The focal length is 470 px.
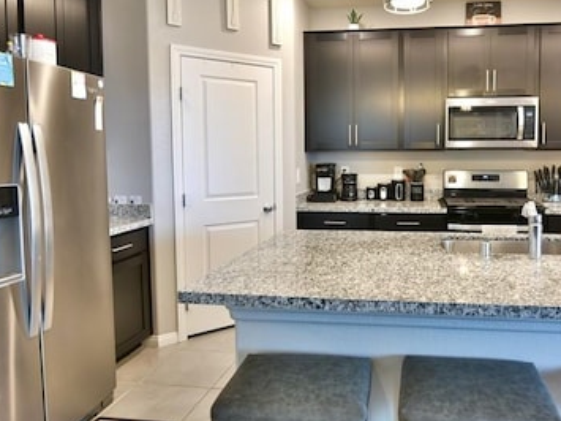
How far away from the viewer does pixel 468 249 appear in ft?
6.87

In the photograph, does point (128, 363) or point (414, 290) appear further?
point (128, 363)

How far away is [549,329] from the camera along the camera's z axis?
59.9 inches

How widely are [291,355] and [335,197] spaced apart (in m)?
2.66

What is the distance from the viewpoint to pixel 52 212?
223 centimetres

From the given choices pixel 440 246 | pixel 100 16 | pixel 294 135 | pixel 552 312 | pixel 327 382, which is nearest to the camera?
pixel 552 312

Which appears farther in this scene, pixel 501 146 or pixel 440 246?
pixel 501 146

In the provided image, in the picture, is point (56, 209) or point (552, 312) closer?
point (552, 312)

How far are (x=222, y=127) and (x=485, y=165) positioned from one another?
2.35 m

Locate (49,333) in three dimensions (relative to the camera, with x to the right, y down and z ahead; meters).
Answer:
(-0.98, 0.52, 2.27)

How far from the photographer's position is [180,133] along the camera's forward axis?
11.1 feet

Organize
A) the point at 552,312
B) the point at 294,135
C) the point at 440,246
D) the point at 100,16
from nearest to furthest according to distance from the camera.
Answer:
the point at 552,312, the point at 440,246, the point at 100,16, the point at 294,135

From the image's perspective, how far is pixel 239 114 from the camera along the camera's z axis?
141 inches

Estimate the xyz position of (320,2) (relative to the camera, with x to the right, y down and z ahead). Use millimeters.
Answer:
(370, -1905, 4172)

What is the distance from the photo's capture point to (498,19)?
369 cm

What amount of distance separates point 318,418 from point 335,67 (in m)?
3.28

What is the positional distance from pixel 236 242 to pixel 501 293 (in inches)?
99.6

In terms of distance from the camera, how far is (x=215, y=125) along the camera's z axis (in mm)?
3508

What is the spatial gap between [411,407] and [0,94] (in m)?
1.86

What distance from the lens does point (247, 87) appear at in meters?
3.59

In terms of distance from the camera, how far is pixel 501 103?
141 inches

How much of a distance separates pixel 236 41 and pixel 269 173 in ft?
3.33

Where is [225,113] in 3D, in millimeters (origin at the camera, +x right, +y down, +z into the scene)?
(-388, -724, 3531)
